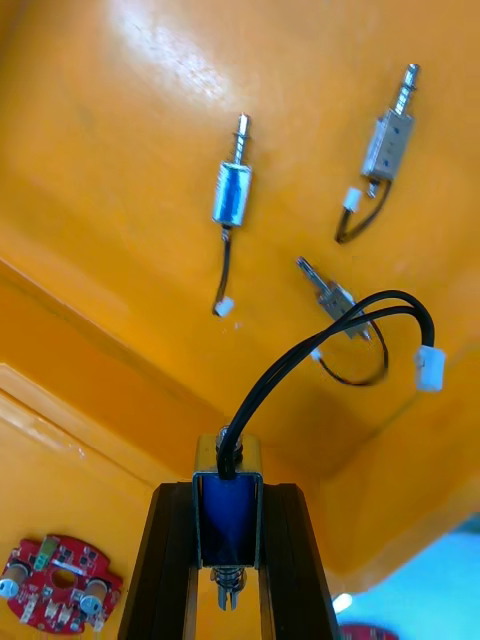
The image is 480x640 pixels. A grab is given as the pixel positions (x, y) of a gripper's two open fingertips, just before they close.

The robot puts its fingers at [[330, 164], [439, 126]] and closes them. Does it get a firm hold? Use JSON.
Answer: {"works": true}

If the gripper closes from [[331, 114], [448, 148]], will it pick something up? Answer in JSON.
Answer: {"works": true}

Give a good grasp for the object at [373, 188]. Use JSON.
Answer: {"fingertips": [[354, 124], [424, 143]]}

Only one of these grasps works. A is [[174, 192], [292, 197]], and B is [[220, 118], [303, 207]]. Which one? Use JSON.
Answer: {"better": "A", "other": "slips"}

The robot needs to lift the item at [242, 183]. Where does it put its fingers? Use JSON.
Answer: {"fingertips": [[198, 192], [267, 198]]}

